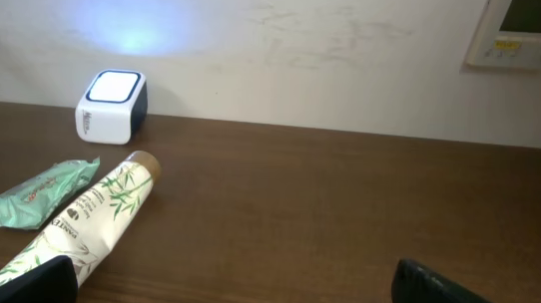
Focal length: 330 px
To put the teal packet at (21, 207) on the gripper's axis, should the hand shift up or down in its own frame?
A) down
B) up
A

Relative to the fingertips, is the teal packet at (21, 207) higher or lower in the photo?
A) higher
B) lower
A

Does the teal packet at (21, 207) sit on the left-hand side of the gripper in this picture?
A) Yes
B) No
A

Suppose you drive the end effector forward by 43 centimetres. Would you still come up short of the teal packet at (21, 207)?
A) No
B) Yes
A

